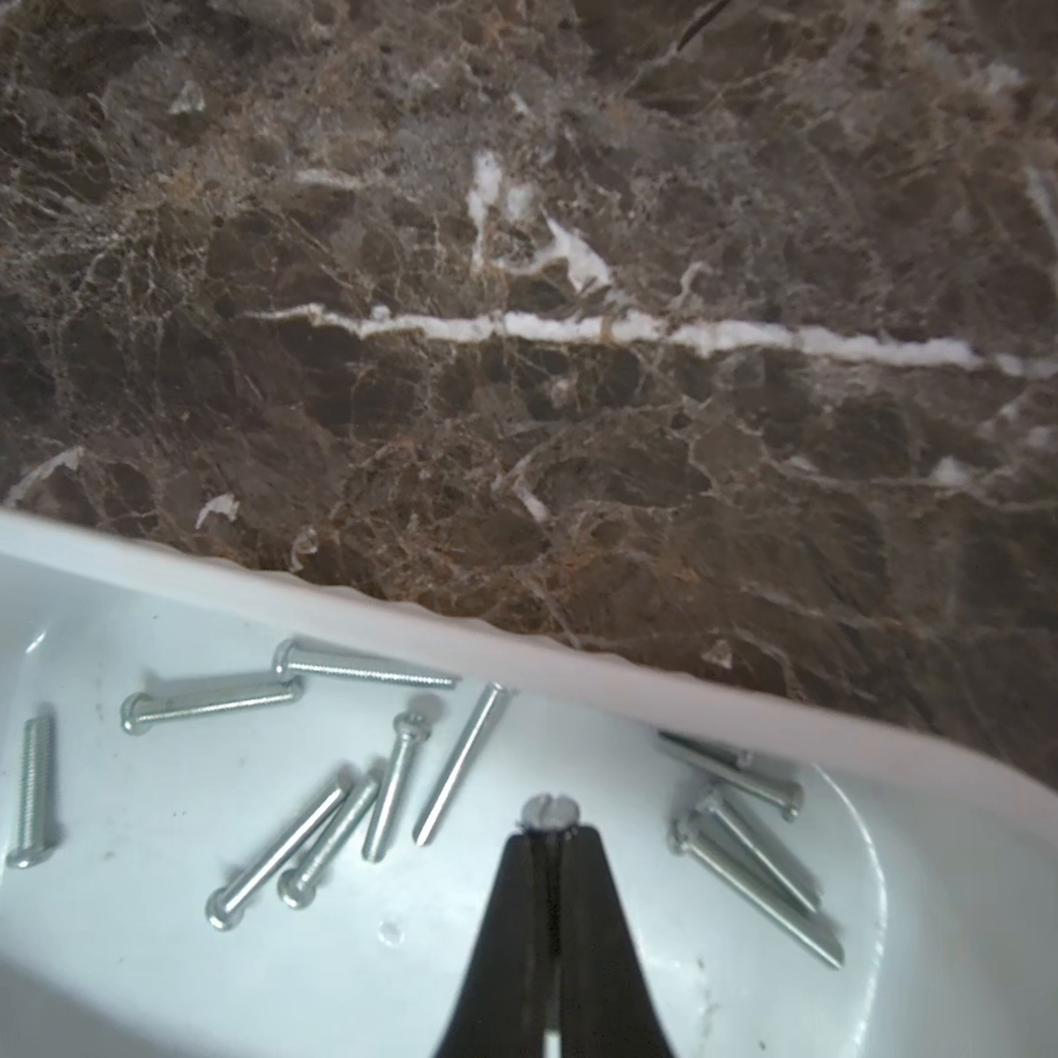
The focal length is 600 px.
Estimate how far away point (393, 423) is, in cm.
14.8
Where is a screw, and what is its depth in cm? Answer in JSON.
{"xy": [408, 725], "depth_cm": 13.9}
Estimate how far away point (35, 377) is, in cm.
16.0
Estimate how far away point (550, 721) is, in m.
0.138
